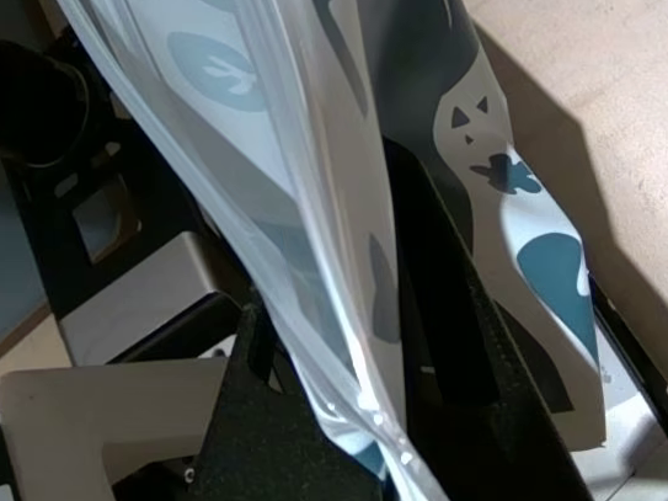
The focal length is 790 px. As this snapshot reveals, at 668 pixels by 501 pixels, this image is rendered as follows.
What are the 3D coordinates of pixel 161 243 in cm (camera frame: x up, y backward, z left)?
(0.6, -58.1, 12.7)

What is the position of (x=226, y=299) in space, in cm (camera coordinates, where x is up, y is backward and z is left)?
(-3.4, -55.6, 7.4)

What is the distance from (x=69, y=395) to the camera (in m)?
0.367

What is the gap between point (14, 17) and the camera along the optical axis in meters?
1.550

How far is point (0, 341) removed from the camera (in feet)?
4.690

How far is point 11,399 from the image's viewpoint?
13.18 inches

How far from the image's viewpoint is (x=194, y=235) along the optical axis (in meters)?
0.570

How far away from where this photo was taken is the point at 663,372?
253mm

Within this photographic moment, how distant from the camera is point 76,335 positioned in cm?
60.5

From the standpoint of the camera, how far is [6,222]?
3.948 ft

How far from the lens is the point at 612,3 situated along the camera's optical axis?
0.870 ft

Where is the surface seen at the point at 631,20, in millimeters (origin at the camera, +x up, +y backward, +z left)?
(77, -262, -99)
